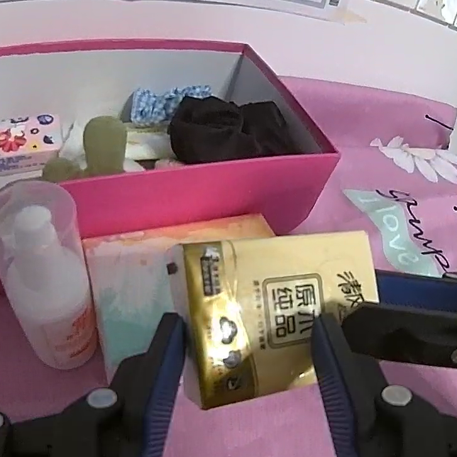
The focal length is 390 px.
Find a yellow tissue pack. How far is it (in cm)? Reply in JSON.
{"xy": [276, 298], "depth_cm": 11.6}
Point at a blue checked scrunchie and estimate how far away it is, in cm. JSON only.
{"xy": [155, 99], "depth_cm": 34.3}
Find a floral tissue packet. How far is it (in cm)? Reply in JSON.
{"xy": [15, 144], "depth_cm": 27.1}
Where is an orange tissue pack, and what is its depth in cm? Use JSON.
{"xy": [131, 274], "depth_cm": 19.8}
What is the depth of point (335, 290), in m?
0.124
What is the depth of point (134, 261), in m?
0.205
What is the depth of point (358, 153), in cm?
45.1
